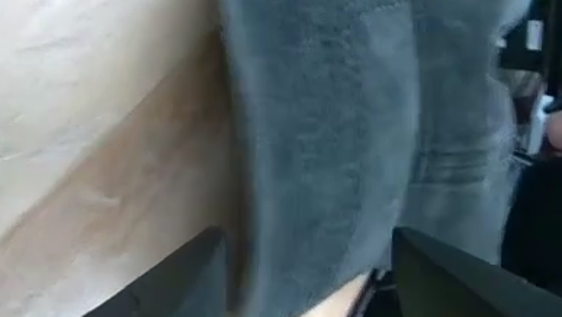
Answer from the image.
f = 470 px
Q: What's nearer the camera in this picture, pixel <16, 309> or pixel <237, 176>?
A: pixel <16, 309>
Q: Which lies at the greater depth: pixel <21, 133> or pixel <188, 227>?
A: pixel <188, 227>
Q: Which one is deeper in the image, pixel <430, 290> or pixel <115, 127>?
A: pixel <115, 127>
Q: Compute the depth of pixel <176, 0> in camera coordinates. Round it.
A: 12 centimeters
